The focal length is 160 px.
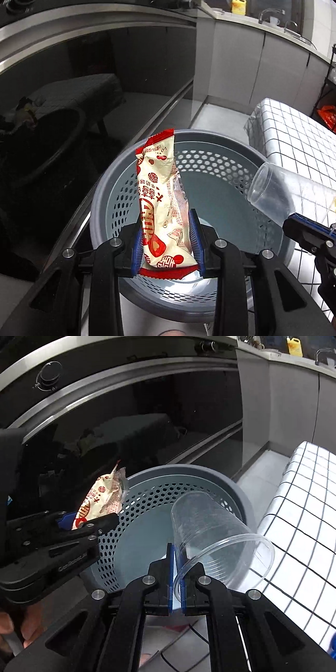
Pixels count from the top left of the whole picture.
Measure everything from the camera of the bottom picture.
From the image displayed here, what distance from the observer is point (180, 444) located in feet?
1.47

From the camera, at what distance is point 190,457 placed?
0.50 metres

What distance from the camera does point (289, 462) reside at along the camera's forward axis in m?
0.29

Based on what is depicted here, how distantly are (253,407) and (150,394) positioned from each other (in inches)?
25.22

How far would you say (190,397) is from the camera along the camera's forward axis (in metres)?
0.38

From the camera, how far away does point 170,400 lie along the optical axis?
1.149 ft

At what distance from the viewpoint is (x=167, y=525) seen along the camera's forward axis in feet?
1.27

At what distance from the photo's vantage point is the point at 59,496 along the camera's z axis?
0.28m

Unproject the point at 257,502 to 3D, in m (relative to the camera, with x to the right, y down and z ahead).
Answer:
(0.469, -0.014, 0.743)

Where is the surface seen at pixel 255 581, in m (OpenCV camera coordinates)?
(0.097, 0.086, 0.143)

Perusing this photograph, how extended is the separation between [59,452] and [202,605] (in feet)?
1.08

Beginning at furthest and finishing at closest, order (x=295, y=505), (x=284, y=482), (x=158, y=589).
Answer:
(x=284, y=482) → (x=295, y=505) → (x=158, y=589)

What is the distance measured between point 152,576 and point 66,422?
1.004 ft

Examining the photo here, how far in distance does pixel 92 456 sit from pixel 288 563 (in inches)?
15.16

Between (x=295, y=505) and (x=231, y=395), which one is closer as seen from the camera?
(x=295, y=505)

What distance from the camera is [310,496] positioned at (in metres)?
0.20

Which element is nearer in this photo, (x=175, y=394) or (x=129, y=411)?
(x=129, y=411)
